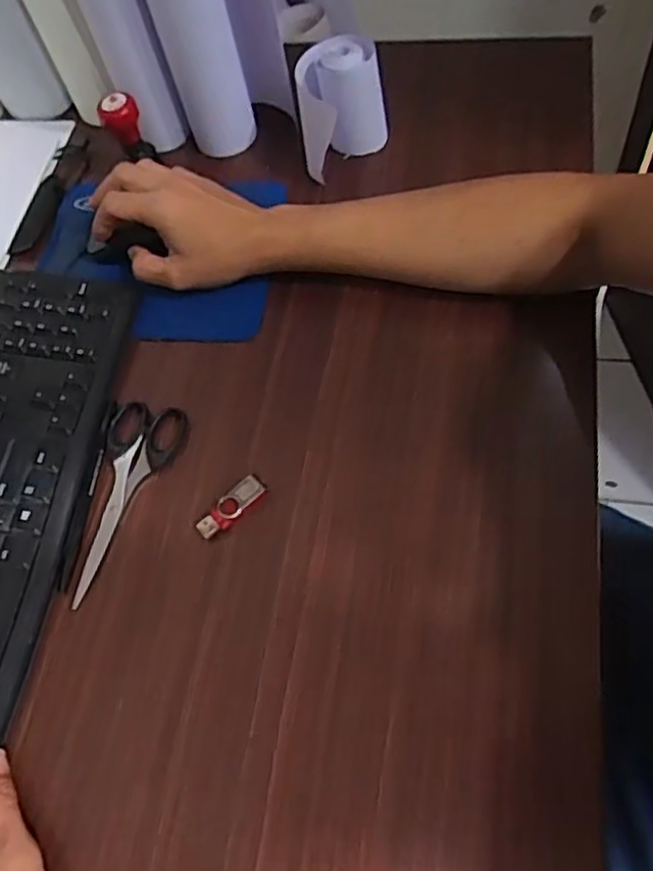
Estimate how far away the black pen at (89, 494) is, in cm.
49.3
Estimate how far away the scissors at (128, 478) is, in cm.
48.9
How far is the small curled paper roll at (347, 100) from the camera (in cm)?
60.1
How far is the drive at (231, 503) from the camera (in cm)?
47.1
